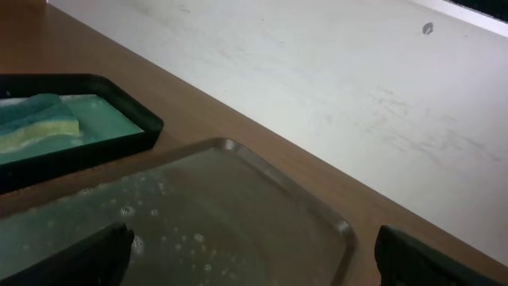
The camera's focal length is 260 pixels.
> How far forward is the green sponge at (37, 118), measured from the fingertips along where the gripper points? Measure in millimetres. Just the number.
236
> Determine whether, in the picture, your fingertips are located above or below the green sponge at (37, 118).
below
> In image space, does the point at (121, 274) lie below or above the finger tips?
below
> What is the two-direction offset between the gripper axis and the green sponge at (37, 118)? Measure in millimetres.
left by 276 / down by 37
